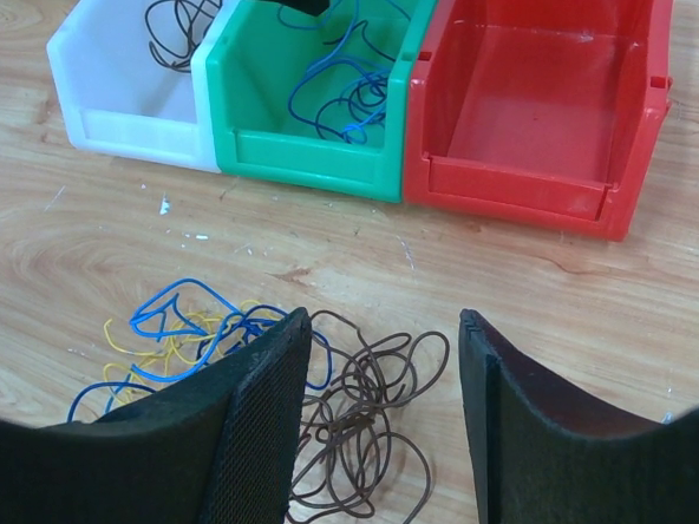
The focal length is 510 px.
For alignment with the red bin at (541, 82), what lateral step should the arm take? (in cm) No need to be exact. 10 centimetres right
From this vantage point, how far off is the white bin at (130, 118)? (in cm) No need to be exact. approximately 33 centimetres
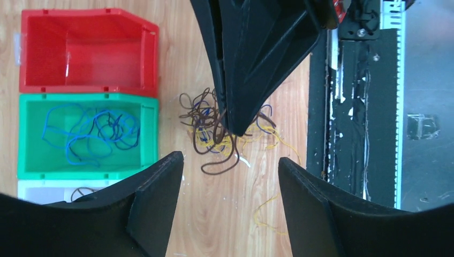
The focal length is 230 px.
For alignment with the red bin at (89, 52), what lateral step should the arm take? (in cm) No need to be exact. 25 centimetres left
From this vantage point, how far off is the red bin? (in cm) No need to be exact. approximately 40 centimetres
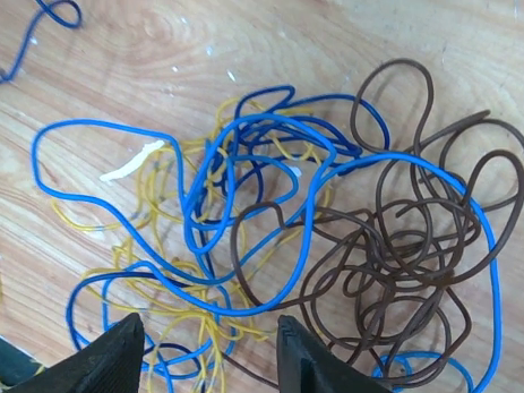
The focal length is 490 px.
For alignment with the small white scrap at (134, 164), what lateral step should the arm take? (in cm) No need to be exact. 4 centimetres left
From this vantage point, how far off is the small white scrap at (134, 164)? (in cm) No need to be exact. approximately 21 centimetres
